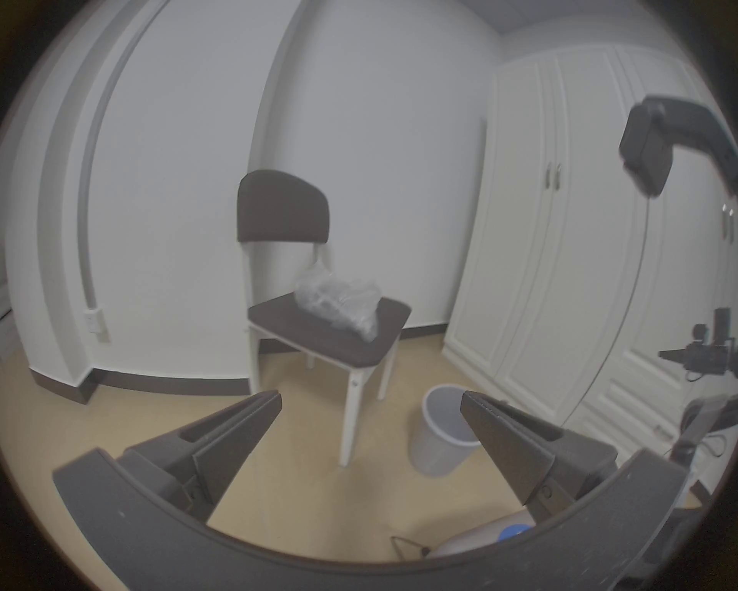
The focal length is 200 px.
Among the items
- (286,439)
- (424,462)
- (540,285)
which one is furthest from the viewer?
(540,285)

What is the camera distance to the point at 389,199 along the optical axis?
946 millimetres

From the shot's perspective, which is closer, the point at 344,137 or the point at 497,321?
the point at 344,137

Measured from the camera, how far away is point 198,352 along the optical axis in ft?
1.81

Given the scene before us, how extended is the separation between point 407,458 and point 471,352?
26.56 inches

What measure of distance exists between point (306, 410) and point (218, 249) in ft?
2.12

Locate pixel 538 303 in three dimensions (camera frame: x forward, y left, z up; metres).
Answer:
(0.676, -0.718, -0.026)

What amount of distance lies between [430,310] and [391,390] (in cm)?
66.0

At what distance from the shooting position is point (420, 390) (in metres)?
0.88

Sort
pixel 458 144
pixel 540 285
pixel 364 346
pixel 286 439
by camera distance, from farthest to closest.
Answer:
1. pixel 458 144
2. pixel 540 285
3. pixel 286 439
4. pixel 364 346

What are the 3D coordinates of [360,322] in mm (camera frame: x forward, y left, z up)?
(375, 14, -49)

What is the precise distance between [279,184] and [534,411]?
1281mm

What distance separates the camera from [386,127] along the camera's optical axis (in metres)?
0.80

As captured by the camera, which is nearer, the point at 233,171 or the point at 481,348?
the point at 233,171

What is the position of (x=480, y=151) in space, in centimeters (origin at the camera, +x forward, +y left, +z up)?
(104.6, -76.0, 98.8)

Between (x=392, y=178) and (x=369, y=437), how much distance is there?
1.14 m

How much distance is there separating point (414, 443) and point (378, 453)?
0.13 meters

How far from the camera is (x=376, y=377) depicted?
3.075ft

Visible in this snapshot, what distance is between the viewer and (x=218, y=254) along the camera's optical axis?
19.54 inches

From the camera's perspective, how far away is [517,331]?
76.1 cm

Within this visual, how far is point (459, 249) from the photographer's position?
1247 mm

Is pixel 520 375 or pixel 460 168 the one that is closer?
pixel 520 375

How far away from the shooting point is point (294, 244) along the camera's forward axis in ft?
2.74
